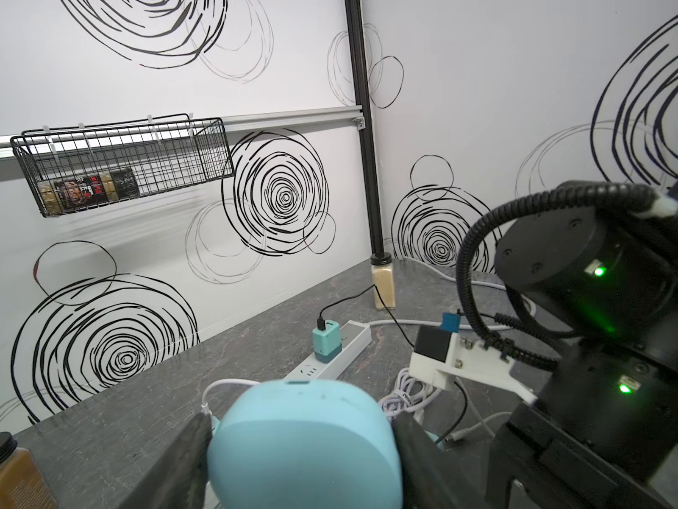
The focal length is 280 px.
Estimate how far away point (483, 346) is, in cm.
22.1
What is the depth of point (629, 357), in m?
0.146
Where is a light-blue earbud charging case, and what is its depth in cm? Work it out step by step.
Position in the image: (303, 442)
Opposite edges: (209, 444), (395, 444)
Size in the image = 395 − 209 = 186 px
Physical size ≈ 5.0 cm
Depth = focal length × physical size / size in the image = 280 × 5.0 / 186 = 7.5 cm
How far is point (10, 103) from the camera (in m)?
0.446
